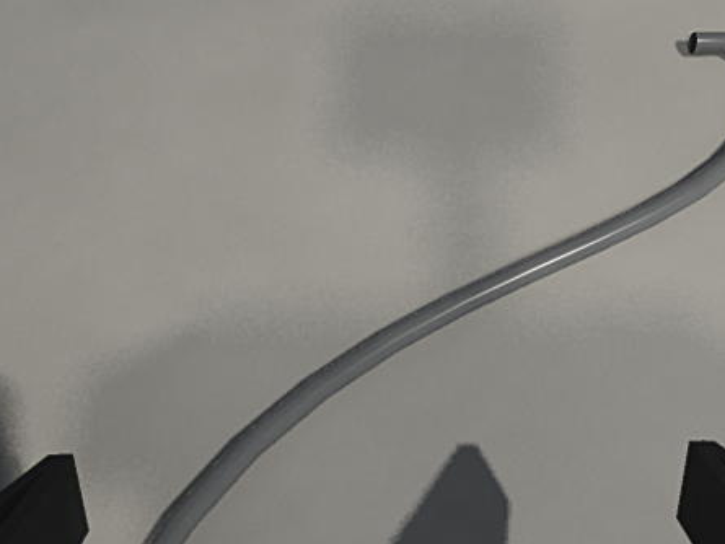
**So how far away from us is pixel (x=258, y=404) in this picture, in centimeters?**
Its depth is about 16.1cm.

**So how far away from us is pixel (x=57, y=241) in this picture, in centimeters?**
Its depth is about 18.2cm.

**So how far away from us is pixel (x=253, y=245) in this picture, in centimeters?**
Its depth is about 17.9cm.

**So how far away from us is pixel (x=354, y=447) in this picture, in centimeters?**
Its depth is about 15.5cm.

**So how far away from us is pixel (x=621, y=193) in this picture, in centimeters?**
Its depth is about 17.9cm.

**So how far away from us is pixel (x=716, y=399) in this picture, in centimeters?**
Its depth is about 15.5cm.

